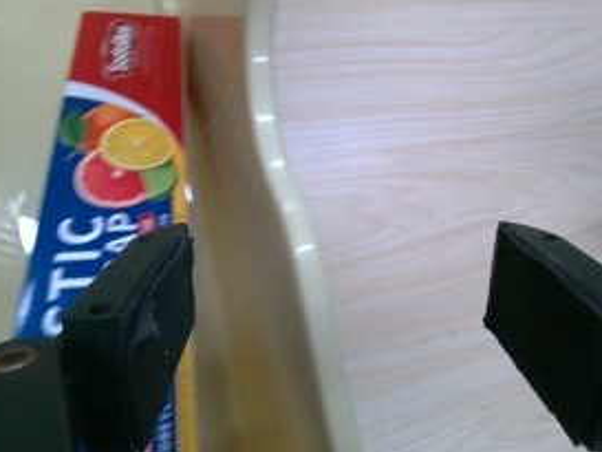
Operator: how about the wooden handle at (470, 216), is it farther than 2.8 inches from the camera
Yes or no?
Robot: No wooden handle visible.
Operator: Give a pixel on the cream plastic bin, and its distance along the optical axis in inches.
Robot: (285, 219), 6.3 inches
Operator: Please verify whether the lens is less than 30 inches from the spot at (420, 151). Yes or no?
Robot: Yes.
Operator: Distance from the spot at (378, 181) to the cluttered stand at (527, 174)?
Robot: No cluttered stand in this image.
